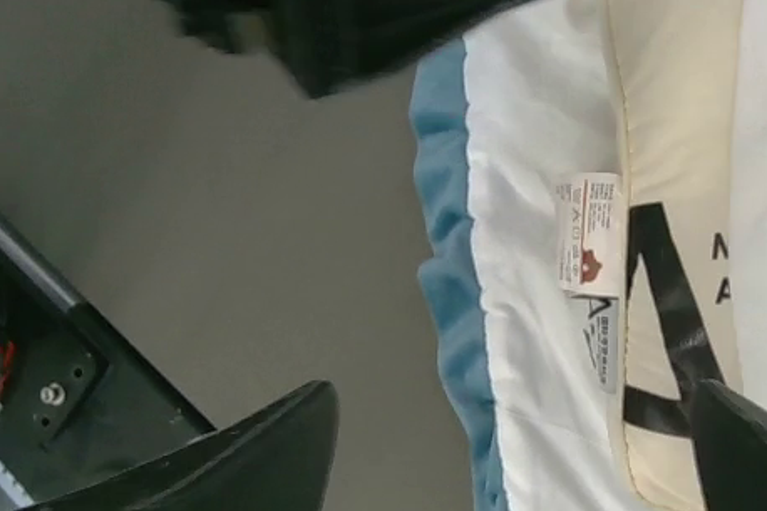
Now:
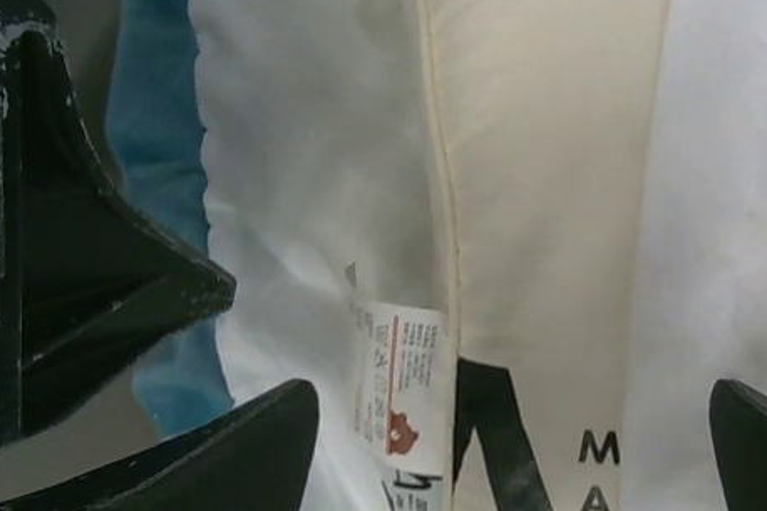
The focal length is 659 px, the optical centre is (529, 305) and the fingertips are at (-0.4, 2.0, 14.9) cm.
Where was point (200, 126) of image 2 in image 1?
[465, 102]
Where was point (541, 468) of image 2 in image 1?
[687, 271]
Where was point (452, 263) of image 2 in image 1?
[624, 140]
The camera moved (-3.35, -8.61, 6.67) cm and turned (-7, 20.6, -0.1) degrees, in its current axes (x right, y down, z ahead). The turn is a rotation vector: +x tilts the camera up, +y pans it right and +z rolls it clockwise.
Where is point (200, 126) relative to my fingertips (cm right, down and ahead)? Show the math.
Same point in image 1: (465, 102)
Lens distortion: small
With the camera's turn undone = (465, 102) rotated by (7, -20.6, 0.1) degrees = (195, -20)
Shift in y = -20 - 126 = -146 px
Pixels from centre = -20 - 305 = -325 px
Depth = (focal length * move down - pixels from centre * move ahead) / shift = (659 * (-8.61) - (-325) * 6.67) / (-146) = (-5673.99 - (-2167.75)) / (-146) = -3506.24 / (-146) = 24.0 cm
Right of the camera = (x - centre x) * depth / focal length = (200 - 529) * 24.0 / 659 = -12.0 cm
Down from the camera = (y - centre y) * depth / focal length = (126 - 305) * 24.0 / 659 = -6.5 cm
From the fingertips = (right, down, depth) - fingertips = (-12.0, -6.5, 24.0) - (-0.4, 2.0, 14.9) = (-11.6, -8.5, 9.1) cm
Would closing now pinch that exact spot? no
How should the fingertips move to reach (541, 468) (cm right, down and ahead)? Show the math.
Same point in image 1: (687, 271)
Lens distortion: small
With the camera's turn undone = (687, 271) rotated by (7, -20.6, 0.1) degrees = (447, 190)
Shift in y = 190 - 468 = -278 px
Pixels from centre = 190 - 305 = -115 px
Depth = (focal length * move down - pixels from centre * move ahead) / shift = (659 * (-8.61) - (-115) * 6.67) / (-278) = (-5673.99 - (-767.05)) / (-278) = -4906.94 / (-278) = 17.7 cm
Right of the camera = (x - centre x) * depth / focal length = (541 - 529) * 17.7 / 659 = 0.3 cm
Down from the camera = (y - centre y) * depth / focal length = (468 - 305) * 17.7 / 659 = 4.4 cm
From the fingertips = (right, down, depth) - fingertips = (0.3, 4.4, 17.7) - (-0.4, 2.0, 14.9) = (0.7, 2.4, 2.8) cm
Would closing now pinch that exact spot? no
